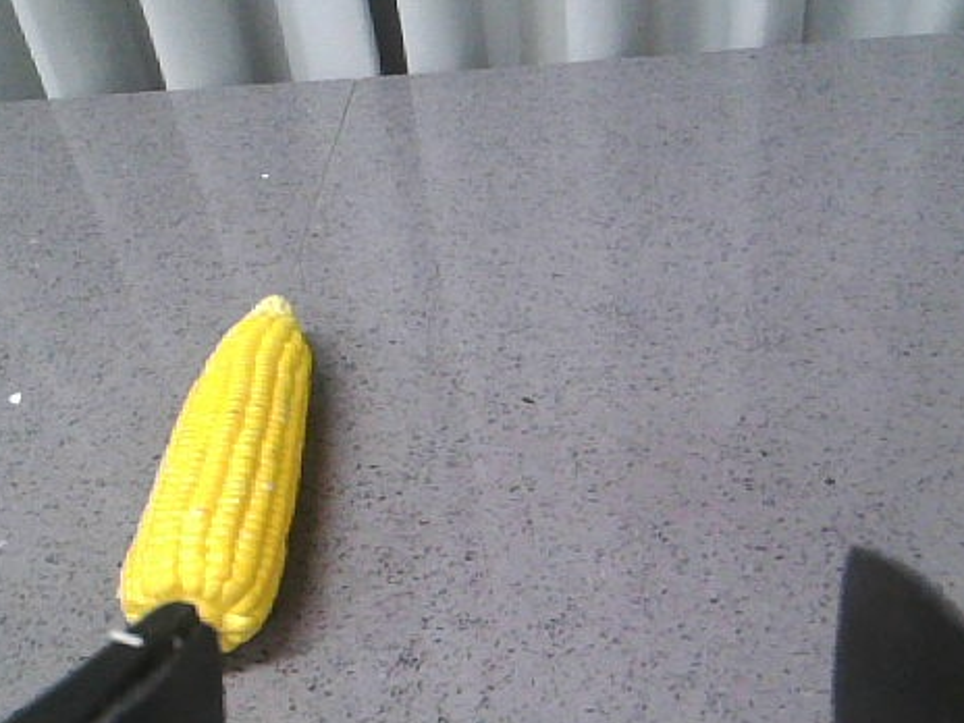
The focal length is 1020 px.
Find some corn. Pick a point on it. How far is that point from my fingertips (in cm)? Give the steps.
Where the fingertips would meet: at (541, 668), depth ≈ 11.7 cm
Corn: at (210, 545), depth ≈ 32.4 cm
Ahead = object depth - fingertip depth = 32.4 - 11.7 = 20.7 cm
Right of the fingertips ≈ -9.9 cm
Down from the fingertips ≈ 1.8 cm
Straight-line distance = sqrt(ahead^2 + right^2 + down^2) = sqrt(20.7^2 + (-9.9)^2 + 1.8^2) = 23.0 cm
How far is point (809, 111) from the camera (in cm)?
62.3
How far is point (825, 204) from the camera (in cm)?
53.9
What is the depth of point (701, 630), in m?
0.339
